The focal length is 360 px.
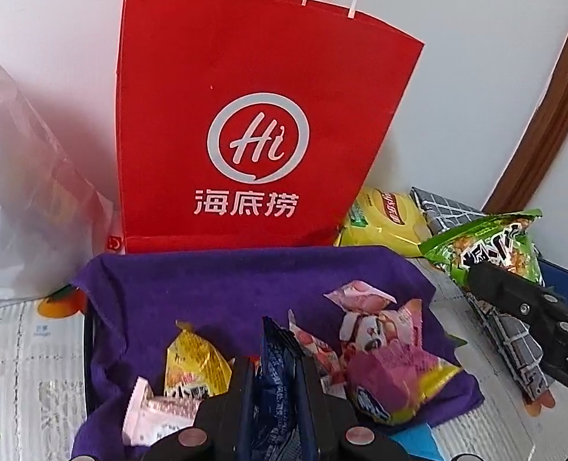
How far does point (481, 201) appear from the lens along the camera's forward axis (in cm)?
66.9

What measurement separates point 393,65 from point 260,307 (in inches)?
10.01

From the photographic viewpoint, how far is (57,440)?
19.8 centimetres

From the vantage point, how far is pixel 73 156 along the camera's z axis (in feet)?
1.135

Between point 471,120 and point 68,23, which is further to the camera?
point 471,120

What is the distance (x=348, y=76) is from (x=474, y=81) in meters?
0.333

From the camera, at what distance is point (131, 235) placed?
1.027 ft

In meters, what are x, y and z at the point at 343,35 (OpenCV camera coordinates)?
(0.044, -0.146, 0.238)

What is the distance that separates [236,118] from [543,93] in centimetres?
61.0

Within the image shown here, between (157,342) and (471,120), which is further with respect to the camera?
(471,120)

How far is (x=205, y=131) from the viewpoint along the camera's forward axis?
268 millimetres

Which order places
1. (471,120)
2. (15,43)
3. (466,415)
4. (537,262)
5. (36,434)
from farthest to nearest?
(471,120)
(466,415)
(15,43)
(36,434)
(537,262)

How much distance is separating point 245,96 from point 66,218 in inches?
7.11

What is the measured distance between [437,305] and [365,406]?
22.2 centimetres

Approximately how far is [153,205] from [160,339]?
11.8cm

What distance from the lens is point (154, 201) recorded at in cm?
29.7

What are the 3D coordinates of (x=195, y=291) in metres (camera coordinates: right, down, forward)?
(-0.087, 0.059, 0.339)

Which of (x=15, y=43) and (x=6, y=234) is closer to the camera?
(x=6, y=234)

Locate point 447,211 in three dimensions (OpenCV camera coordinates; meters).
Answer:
(0.272, -0.038, 0.558)

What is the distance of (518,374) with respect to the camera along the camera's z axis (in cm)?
35.1

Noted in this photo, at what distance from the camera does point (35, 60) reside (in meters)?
0.266

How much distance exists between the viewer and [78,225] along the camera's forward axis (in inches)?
11.35

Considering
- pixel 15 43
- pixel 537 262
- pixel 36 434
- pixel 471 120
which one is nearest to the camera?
pixel 537 262
